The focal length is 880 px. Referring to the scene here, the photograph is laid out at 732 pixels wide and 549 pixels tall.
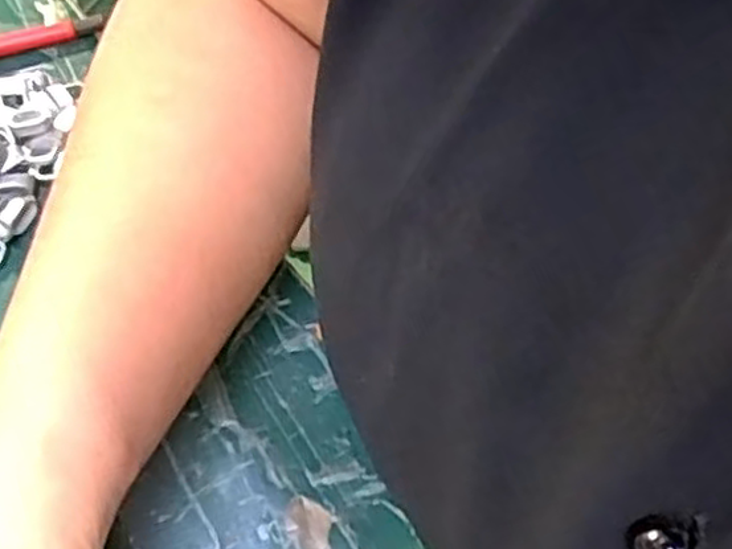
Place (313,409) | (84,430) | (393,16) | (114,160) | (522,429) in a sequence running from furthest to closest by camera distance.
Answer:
(313,409) → (114,160) → (84,430) → (393,16) → (522,429)

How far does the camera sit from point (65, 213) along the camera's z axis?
270 mm

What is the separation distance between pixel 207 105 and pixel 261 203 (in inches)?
1.40

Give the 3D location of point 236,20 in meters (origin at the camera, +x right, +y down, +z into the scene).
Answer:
(-0.043, -0.084, 0.287)

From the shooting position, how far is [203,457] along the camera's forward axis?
290 mm

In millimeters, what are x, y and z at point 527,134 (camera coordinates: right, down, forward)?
(30, -26, 163)

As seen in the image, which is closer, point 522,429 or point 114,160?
point 522,429

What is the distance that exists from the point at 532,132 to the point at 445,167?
2.2 centimetres

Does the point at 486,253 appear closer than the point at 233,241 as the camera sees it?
Yes

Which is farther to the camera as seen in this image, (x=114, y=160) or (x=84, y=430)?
(x=114, y=160)

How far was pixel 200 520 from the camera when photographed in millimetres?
282

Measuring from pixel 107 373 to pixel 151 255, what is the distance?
0.122 feet

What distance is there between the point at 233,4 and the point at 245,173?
6.0cm

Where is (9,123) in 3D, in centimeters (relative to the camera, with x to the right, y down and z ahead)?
(-13.9, -5.9, 34.4)

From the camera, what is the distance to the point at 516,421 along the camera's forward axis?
0.170 meters

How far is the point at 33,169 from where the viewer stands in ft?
1.112

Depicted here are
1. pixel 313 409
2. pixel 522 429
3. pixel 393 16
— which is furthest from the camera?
pixel 313 409

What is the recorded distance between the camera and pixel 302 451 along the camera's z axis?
293 millimetres

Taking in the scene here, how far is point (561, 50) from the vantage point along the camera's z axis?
0.156 metres

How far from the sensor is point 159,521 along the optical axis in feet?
0.926

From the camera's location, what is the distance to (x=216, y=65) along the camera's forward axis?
0.927ft

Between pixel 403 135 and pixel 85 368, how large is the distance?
0.110 metres

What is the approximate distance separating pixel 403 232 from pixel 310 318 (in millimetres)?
135
